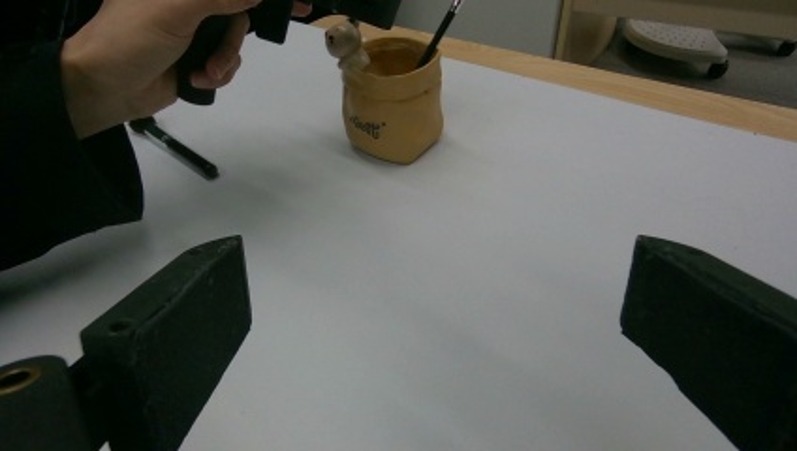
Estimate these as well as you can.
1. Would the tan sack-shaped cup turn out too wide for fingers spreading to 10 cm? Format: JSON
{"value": false}
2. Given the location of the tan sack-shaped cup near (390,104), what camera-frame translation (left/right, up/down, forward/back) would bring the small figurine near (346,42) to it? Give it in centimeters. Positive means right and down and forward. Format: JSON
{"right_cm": 3, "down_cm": 4, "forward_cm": 1}
